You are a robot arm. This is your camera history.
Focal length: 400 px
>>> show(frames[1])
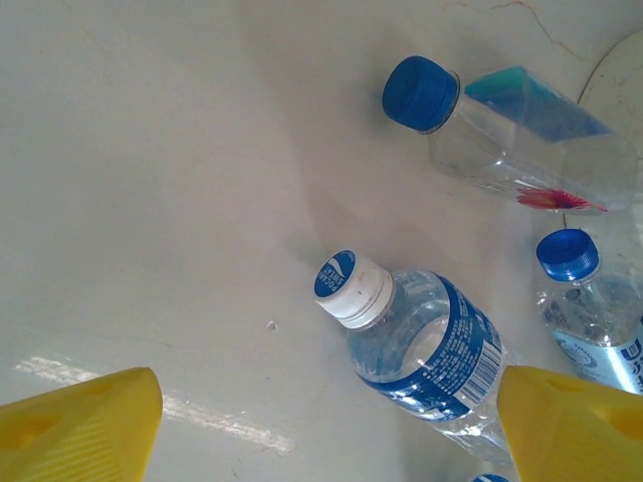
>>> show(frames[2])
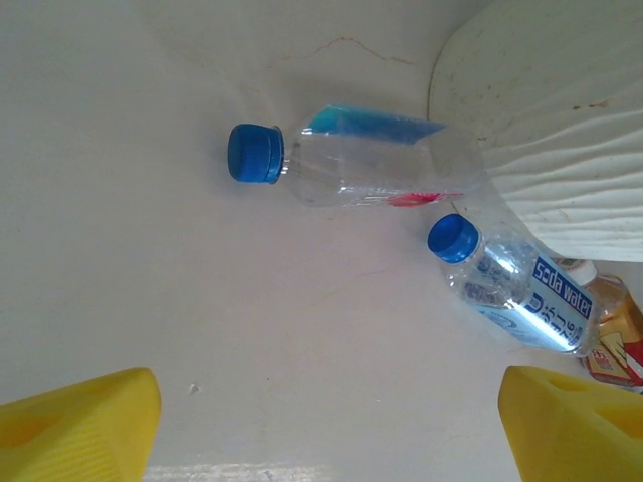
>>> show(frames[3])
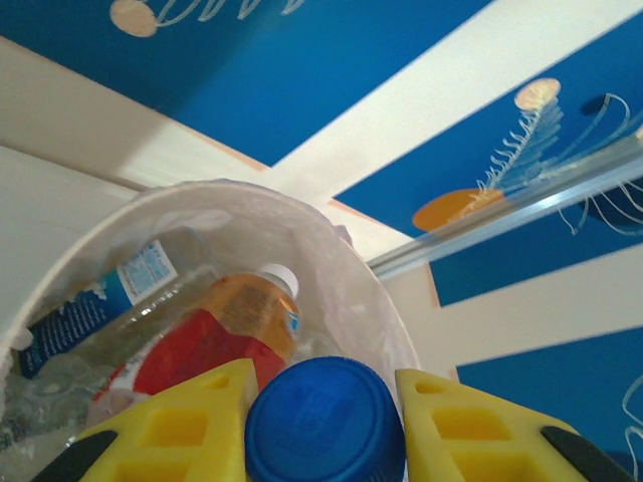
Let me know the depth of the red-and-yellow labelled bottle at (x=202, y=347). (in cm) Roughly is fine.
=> In camera coordinates, the red-and-yellow labelled bottle at (x=202, y=347) has a depth of 16 cm.
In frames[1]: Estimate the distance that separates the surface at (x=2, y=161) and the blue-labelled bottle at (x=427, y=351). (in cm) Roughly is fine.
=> The distance of the surface at (x=2, y=161) from the blue-labelled bottle at (x=427, y=351) is about 18 cm.
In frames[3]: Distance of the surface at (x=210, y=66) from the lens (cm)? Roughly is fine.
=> The distance from the camera to the surface at (x=210, y=66) is 39 cm.
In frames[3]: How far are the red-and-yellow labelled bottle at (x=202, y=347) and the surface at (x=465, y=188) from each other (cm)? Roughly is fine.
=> The Euclidean distance from the red-and-yellow labelled bottle at (x=202, y=347) to the surface at (x=465, y=188) measures 57 cm.
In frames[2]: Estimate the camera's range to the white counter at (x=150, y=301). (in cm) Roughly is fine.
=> The estimated depth of the white counter at (x=150, y=301) from the camera is 21 cm.
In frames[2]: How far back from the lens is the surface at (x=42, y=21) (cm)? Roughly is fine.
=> Looking through the camera, the surface at (x=42, y=21) is about 19 cm away.
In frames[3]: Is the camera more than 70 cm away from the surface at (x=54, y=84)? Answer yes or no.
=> No
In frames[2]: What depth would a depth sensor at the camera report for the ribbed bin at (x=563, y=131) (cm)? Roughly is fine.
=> The ribbed bin at (x=563, y=131) lies at roughly 22 cm from the camera.
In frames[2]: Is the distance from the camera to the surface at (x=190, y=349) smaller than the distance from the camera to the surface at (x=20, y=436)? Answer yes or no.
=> No
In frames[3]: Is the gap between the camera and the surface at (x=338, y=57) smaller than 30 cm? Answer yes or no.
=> No
